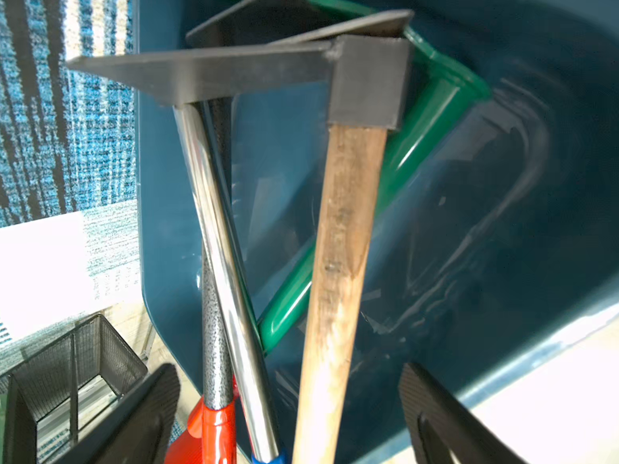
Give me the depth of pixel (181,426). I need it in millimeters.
655 millimetres
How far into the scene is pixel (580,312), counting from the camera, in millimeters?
80 millimetres
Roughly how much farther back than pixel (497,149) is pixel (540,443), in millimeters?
37 millimetres
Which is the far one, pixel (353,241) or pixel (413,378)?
pixel (353,241)
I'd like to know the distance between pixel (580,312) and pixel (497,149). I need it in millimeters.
82 millimetres
